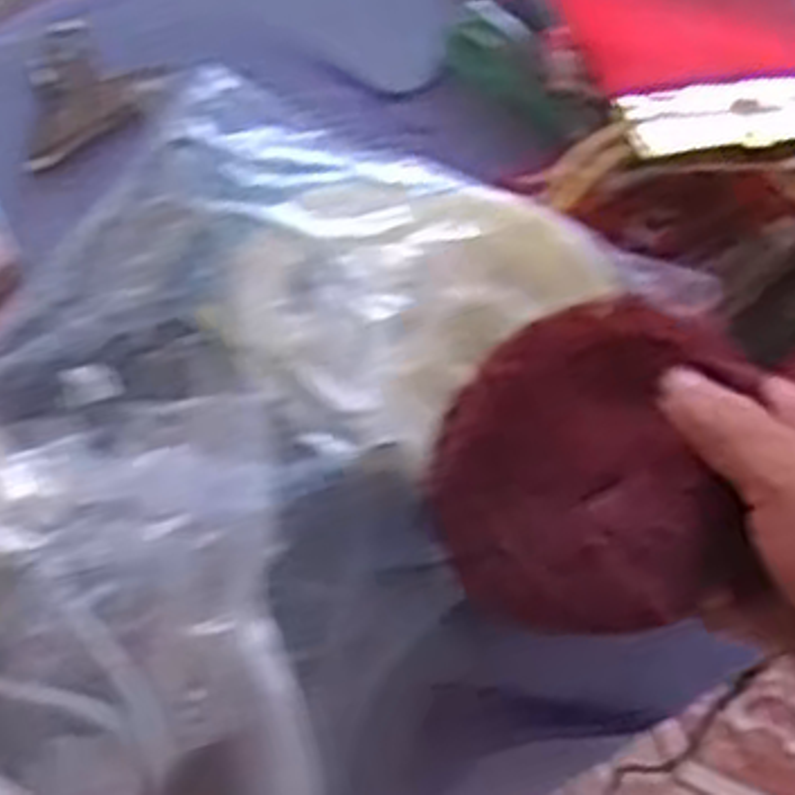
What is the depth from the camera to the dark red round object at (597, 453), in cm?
41.3
